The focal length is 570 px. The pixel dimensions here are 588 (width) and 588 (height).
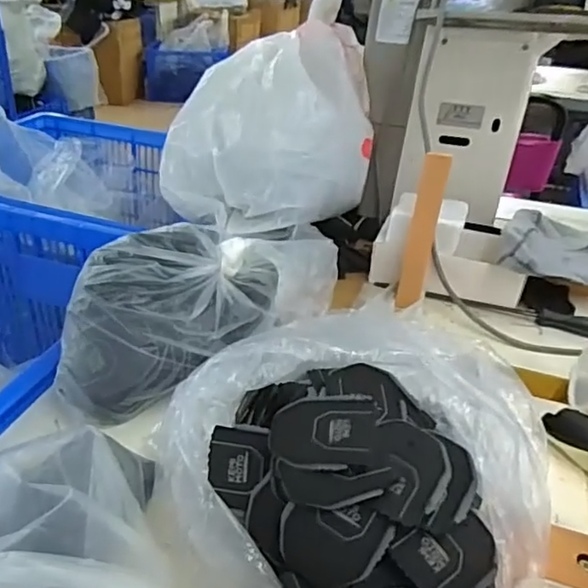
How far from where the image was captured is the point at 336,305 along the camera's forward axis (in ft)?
2.441

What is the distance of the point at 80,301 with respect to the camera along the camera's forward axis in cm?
52.2

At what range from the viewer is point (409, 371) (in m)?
0.499

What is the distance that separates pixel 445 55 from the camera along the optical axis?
0.793m

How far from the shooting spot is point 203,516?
372mm

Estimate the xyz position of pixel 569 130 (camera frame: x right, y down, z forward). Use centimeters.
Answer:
(85.5, -51.0, 193.6)

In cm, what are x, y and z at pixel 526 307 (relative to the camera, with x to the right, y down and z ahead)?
(28.0, 1.8, 73.9)

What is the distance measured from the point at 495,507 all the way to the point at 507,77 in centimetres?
58.5

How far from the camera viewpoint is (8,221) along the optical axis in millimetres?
890

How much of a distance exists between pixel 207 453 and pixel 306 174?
1.392 ft

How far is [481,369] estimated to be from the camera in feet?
1.714

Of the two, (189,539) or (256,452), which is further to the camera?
(256,452)

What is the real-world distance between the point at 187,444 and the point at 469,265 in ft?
1.477

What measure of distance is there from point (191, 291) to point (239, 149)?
273 mm

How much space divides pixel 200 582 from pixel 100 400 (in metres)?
0.221

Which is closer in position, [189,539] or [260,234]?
[189,539]

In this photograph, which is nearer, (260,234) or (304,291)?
(304,291)

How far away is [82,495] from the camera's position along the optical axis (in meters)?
0.384

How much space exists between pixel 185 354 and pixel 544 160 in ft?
4.286

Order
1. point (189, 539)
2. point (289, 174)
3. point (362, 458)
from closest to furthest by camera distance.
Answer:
1. point (189, 539)
2. point (362, 458)
3. point (289, 174)

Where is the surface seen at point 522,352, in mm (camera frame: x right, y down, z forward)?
(252, 68, 672)

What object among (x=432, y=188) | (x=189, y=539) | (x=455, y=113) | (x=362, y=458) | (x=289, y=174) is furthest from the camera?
(x=455, y=113)

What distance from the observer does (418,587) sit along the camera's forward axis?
371mm
